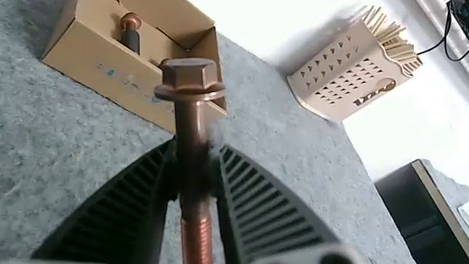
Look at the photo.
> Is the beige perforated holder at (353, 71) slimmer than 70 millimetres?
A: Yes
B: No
B
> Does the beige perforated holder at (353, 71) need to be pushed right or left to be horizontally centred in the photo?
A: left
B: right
A
